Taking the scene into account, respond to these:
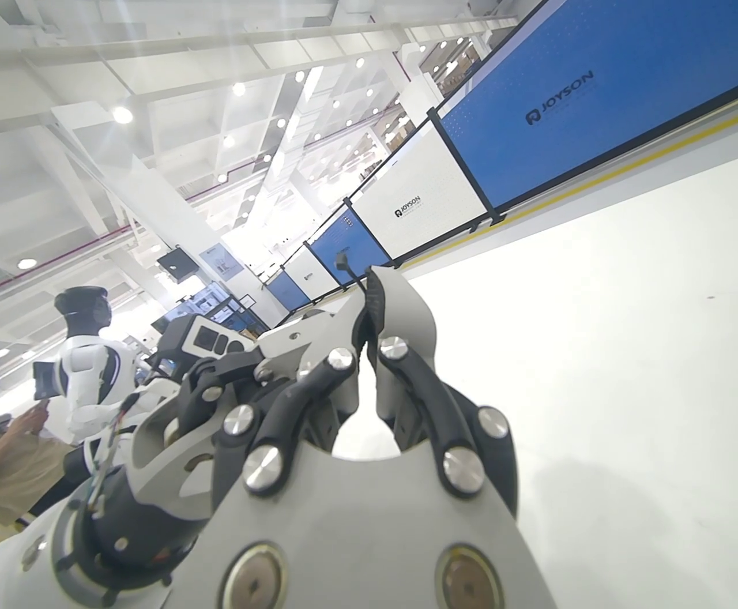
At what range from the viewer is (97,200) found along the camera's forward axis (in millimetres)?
5706

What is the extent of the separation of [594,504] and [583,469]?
0.75 inches

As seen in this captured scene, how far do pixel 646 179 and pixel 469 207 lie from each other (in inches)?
47.82

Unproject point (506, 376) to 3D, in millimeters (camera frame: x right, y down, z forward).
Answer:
(130, 83, 253)

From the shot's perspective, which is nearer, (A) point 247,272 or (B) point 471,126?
(B) point 471,126

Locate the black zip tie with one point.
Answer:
(342,262)

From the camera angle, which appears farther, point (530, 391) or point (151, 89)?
point (151, 89)

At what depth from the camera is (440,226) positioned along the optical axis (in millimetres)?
2769

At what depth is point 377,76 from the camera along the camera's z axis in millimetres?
8444

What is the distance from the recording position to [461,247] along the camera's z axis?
2435mm

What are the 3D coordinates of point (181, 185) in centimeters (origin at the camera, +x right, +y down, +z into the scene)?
(-526.4, -289.5, 700.3)

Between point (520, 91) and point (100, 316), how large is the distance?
2.904 metres

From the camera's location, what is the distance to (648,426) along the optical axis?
0.517 ft

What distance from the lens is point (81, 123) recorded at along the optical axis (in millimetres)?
4229

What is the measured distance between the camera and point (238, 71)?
19.006 feet

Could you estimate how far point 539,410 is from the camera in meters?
0.208

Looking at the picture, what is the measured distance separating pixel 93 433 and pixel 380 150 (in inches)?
358.96

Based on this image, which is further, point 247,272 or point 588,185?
point 247,272
